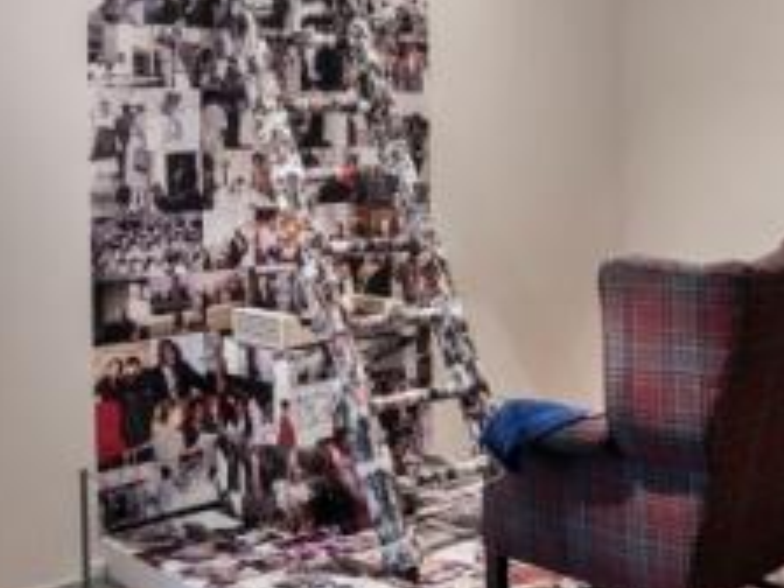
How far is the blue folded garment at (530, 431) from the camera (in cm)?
277.3
